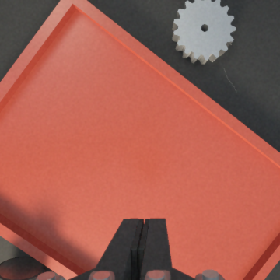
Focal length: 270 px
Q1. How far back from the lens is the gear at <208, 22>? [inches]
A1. approximately 7.7 inches

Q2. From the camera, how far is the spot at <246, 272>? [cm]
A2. approximately 22.2 centimeters

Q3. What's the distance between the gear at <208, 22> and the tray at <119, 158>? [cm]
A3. approximately 12.1 centimeters

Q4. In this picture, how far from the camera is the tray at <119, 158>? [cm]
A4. approximately 21.9 centimeters

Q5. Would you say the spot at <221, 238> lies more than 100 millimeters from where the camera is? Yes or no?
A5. yes

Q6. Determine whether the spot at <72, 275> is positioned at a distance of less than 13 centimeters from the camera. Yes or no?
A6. no

